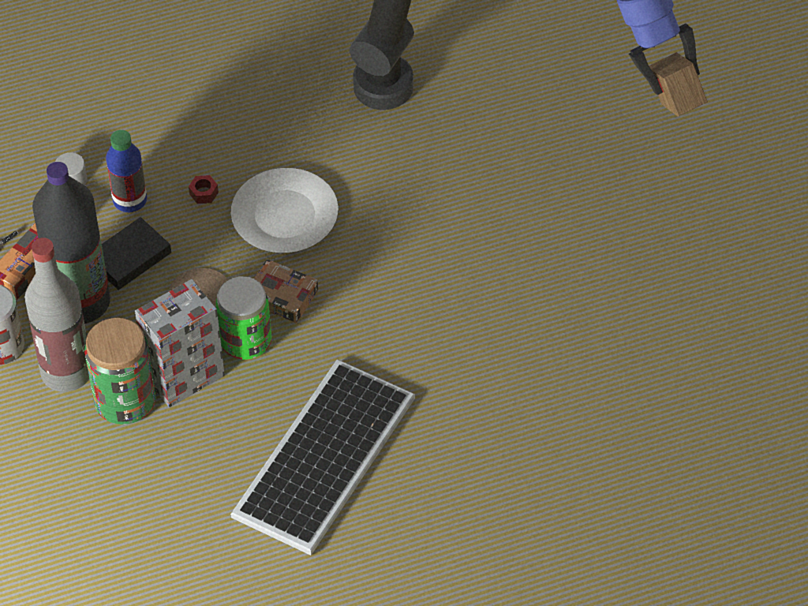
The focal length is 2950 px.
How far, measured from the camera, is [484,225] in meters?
4.454

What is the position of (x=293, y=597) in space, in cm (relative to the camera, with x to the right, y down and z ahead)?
(-15.2, 40.8, 408.0)

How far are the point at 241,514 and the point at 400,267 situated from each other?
1.618ft

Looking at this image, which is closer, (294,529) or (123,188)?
(294,529)

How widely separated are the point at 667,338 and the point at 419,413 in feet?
1.269

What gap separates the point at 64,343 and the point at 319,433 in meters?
0.386

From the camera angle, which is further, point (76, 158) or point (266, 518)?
point (76, 158)

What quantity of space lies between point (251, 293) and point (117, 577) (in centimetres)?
45.7

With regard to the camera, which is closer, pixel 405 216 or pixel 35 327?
pixel 35 327

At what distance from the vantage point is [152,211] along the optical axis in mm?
4480

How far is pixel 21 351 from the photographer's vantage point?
432.4 centimetres

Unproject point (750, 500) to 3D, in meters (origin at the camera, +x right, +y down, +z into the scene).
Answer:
(0.488, 0.279, 4.159)

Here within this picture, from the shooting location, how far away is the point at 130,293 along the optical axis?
14.403ft

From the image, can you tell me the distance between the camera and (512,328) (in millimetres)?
4340

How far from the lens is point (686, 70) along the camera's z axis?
165.62 inches

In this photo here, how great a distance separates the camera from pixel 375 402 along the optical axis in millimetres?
4248

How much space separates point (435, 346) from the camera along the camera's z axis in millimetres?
4325
